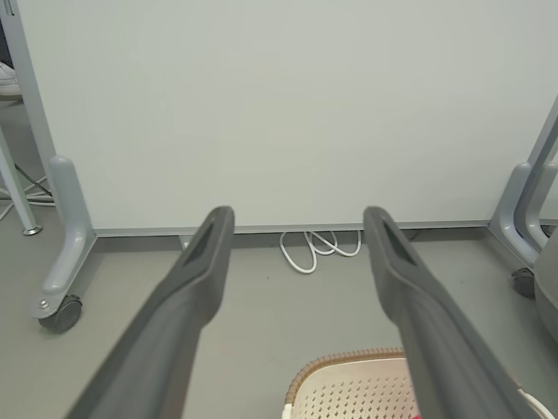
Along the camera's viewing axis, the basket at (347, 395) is 46.3 cm out.
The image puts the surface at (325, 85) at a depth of 59.4 cm.
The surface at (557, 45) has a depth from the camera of 57.7 cm.
